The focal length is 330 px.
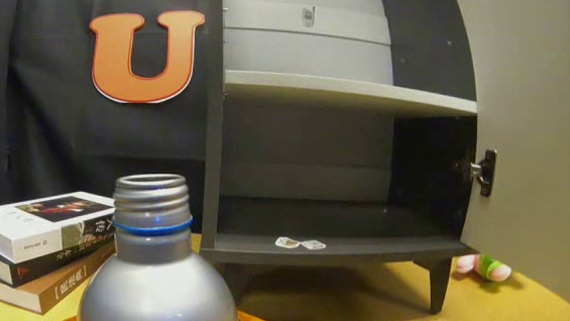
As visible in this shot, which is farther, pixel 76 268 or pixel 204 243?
pixel 76 268

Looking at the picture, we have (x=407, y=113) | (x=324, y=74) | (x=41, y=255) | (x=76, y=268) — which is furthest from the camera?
(x=324, y=74)

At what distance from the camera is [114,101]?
2.250 feet

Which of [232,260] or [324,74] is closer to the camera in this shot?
[232,260]

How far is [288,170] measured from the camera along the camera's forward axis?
1.944ft

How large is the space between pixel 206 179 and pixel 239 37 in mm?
381

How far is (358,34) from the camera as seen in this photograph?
2.002ft

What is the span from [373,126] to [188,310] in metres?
0.589

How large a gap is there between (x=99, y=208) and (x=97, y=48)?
516mm

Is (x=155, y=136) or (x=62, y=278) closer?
(x=62, y=278)

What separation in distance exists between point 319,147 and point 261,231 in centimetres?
25.8

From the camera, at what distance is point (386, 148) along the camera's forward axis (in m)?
0.626

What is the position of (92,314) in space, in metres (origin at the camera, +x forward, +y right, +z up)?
(0.072, -0.053, -0.053)

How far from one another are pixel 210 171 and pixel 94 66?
1.994 feet

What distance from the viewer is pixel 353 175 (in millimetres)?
617

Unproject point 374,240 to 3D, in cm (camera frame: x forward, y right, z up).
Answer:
(39.5, 12.1, -11.0)

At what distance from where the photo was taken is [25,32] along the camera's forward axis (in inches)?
23.74

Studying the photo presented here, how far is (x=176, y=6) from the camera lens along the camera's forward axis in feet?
2.386

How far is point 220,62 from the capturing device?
297mm

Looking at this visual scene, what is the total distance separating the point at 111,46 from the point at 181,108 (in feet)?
0.884

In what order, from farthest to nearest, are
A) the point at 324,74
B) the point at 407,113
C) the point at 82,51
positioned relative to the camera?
the point at 82,51 > the point at 324,74 > the point at 407,113

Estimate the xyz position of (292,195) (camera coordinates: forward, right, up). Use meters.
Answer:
(0.598, 0.015, -0.072)

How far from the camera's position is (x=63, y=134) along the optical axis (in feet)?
2.148
